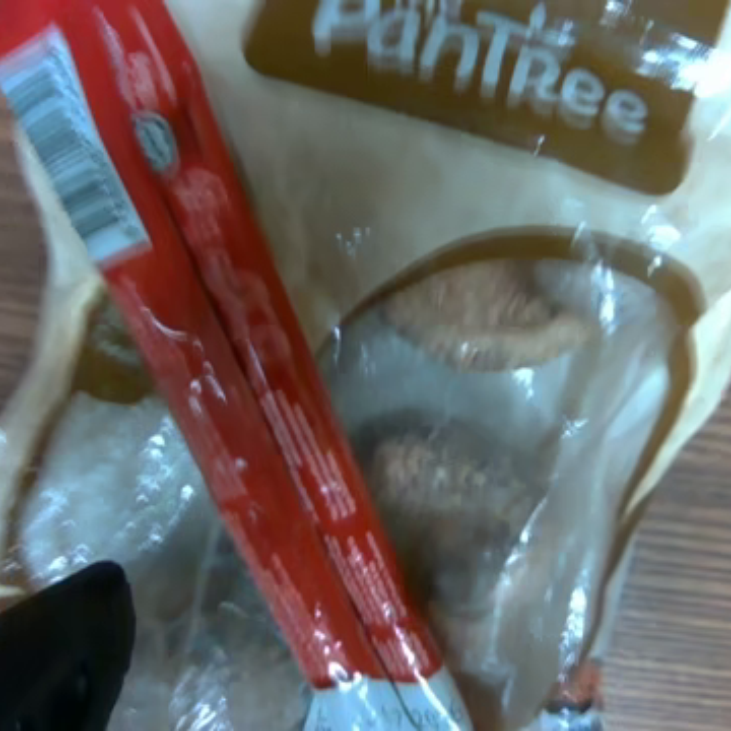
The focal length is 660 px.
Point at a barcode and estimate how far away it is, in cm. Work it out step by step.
Location: (35, 74)
Edges: (23, 47), (129, 246)
Span in pixels = sqrt((129 - 23)**2 + (246 - 47)**2) = 225 px
Physical span ~ 3.2 cm
Distance = focal length * physical span / span in pixels = 660 * 3.2 / 225 = 9.4 cm
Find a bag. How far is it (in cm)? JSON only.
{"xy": [545, 173], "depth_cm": 10.0}
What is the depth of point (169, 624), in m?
0.12
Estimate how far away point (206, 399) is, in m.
0.10
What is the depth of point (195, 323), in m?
0.10
